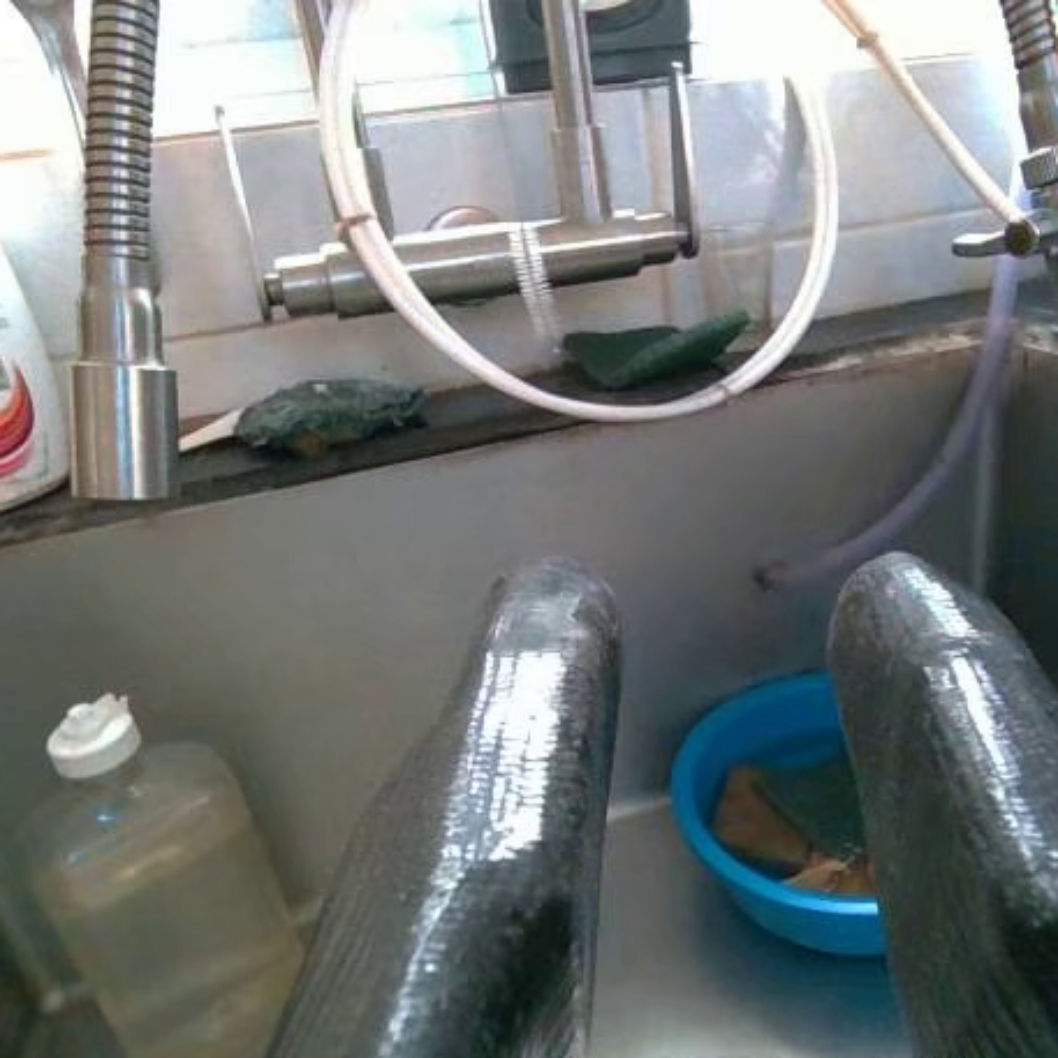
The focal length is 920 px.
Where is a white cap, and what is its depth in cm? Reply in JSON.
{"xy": [93, 739], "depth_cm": 32.3}
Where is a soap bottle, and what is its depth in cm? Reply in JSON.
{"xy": [151, 873], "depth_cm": 33.7}
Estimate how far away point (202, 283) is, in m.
0.382
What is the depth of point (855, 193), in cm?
46.8
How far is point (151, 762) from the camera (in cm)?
34.5
